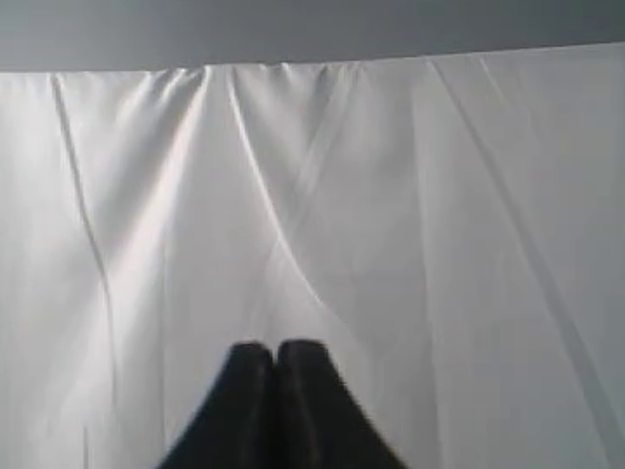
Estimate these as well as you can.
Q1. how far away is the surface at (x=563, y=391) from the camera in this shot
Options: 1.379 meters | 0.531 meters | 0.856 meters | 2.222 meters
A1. 0.856 meters

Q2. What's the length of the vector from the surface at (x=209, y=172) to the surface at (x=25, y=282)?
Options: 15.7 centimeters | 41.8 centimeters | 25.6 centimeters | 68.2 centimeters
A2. 25.6 centimeters

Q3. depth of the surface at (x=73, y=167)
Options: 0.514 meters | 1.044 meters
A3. 1.044 meters

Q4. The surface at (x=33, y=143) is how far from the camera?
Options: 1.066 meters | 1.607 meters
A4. 1.066 meters

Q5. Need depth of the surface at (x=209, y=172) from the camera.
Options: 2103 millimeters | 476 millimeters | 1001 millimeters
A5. 1001 millimeters

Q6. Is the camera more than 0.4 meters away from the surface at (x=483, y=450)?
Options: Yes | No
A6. Yes

